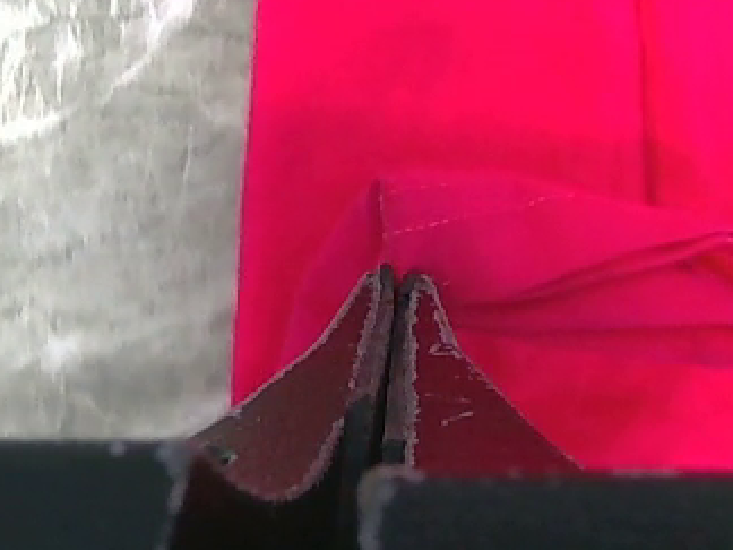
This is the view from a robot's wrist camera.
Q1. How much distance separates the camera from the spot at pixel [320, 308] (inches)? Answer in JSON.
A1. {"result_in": 7.6}

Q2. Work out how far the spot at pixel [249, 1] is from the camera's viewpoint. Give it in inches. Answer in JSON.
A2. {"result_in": 7.3}

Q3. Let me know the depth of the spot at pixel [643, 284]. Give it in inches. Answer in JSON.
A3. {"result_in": 7.7}

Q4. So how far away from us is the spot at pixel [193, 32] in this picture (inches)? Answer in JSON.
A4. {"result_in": 7.2}

